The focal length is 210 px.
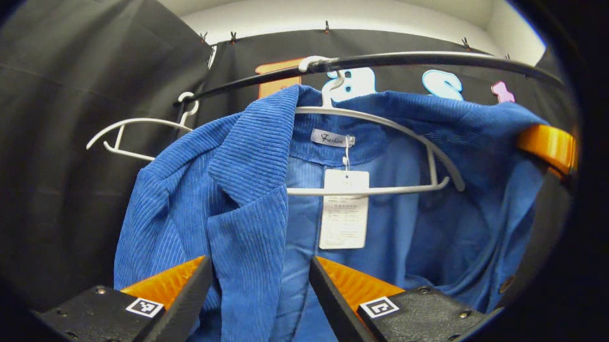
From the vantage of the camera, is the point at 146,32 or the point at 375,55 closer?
the point at 375,55

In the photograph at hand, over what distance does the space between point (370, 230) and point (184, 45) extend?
4.028 feet

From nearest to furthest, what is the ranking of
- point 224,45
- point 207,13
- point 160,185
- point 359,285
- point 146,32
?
point 359,285 < point 160,185 < point 146,32 < point 224,45 < point 207,13

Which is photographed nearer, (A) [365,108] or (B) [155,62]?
(A) [365,108]

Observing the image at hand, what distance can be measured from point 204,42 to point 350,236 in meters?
1.392

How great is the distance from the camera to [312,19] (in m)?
1.468

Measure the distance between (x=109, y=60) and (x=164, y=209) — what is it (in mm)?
758

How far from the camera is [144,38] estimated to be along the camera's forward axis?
0.504 m

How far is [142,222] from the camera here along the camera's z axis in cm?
15.3

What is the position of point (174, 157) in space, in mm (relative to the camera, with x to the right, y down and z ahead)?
(-135, -14, 187)

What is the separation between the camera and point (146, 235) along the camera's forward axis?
0.152m

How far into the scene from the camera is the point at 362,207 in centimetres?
21.1

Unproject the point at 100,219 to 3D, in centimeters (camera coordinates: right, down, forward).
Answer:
(-68.1, 21.5, 43.7)

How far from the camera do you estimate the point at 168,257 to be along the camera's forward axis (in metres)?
0.155

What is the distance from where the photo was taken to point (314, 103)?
22.8cm

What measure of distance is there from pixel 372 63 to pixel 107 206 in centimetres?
86.2

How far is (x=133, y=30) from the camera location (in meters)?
0.426

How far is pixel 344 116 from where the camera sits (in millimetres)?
226

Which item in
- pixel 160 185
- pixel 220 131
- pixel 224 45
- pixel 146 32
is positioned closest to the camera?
pixel 160 185

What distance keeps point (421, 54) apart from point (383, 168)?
16.0 centimetres

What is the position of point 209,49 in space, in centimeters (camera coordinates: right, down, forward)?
(-57.4, -89.1, 101.2)

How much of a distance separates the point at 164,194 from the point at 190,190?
0.028 meters
